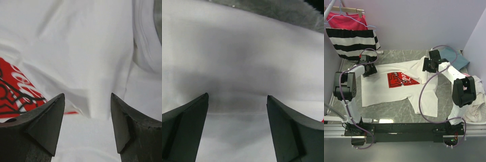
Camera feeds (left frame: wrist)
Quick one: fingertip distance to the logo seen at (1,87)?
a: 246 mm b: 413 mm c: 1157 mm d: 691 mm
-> a
